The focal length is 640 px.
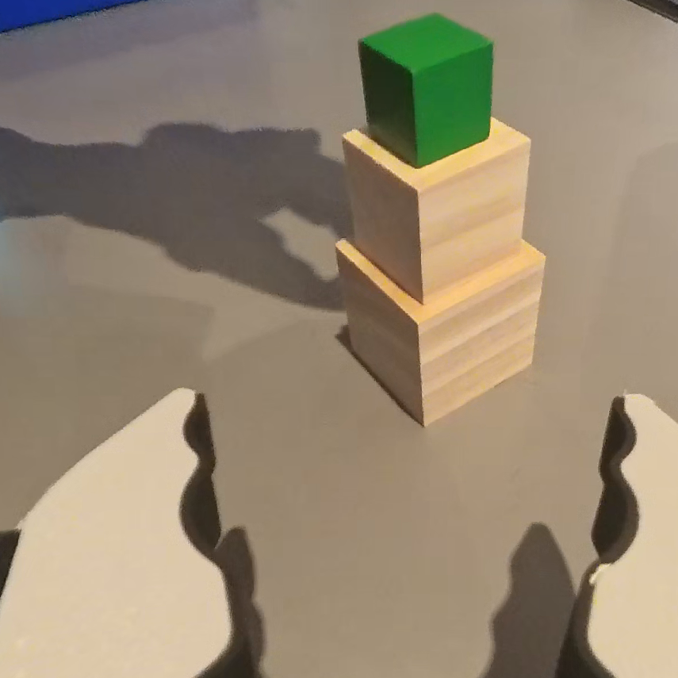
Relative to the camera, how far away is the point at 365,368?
25.1cm

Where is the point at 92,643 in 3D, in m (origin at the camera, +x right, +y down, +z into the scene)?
(-0.027, 0.035, 0.070)

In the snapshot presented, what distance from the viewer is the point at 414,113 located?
0.550 ft

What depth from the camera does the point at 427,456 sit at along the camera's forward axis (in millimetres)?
217

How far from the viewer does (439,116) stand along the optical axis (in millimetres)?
172

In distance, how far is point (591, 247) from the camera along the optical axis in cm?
28.6

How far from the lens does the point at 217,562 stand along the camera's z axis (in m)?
0.199

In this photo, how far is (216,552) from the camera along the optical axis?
201 mm

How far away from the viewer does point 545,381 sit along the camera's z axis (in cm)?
23.3

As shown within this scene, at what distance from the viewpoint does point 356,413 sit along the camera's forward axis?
235 millimetres
